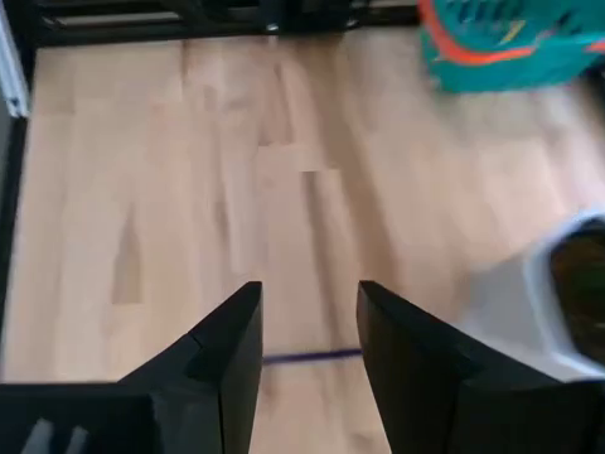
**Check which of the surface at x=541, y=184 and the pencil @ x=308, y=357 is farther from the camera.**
surface at x=541, y=184

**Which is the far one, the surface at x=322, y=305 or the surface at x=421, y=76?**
surface at x=421, y=76

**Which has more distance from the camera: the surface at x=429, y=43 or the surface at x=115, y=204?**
surface at x=429, y=43

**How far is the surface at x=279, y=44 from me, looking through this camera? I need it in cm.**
56.1

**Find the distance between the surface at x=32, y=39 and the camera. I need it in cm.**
50.5

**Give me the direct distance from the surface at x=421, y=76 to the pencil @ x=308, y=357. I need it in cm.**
40.1

